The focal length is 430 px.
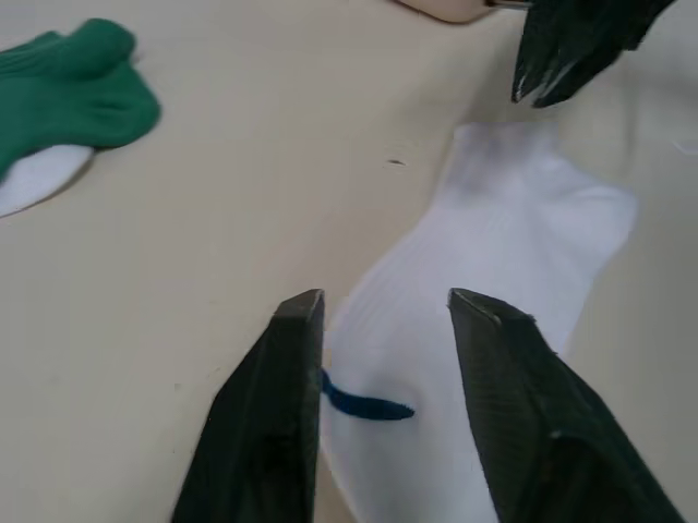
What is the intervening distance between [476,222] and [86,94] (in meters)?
0.207

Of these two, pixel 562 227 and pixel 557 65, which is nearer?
pixel 557 65

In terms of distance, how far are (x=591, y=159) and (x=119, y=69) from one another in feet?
0.879

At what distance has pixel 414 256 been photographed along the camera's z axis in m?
0.177

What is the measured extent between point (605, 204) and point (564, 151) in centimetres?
4.3

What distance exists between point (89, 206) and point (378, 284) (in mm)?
129

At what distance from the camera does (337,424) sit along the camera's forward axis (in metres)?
0.133

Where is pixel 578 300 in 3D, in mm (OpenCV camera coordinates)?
(90, 16, 172)

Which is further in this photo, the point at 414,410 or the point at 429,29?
the point at 429,29

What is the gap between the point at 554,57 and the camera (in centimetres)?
15.0

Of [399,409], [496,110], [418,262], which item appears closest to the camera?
[399,409]

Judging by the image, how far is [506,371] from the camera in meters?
0.070

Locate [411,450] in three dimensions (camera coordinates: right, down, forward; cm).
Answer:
(1.8, 5.7, 13.0)

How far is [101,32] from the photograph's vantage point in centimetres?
25.1

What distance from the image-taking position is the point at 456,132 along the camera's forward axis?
0.239m

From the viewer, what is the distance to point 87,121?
8.22 inches

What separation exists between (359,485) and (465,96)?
0.747ft

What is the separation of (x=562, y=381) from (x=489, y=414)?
16 mm

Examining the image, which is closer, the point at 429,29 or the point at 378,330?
the point at 378,330

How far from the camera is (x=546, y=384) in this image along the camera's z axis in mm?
65

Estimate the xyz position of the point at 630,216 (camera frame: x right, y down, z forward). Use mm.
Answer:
(135, -21, 209)

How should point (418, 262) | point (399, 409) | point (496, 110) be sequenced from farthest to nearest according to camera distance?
point (496, 110) > point (418, 262) > point (399, 409)

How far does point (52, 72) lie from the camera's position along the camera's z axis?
22.3 centimetres
